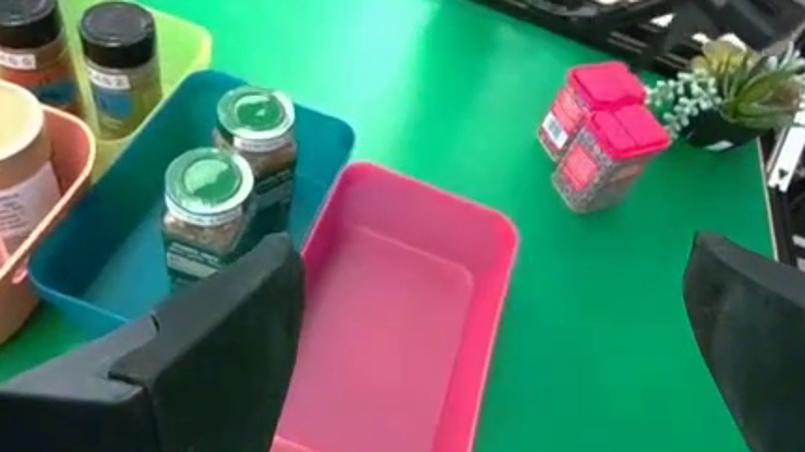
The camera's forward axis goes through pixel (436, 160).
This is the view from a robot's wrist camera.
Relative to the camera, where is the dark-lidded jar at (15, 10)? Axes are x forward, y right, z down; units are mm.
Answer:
(366, -256, -92)
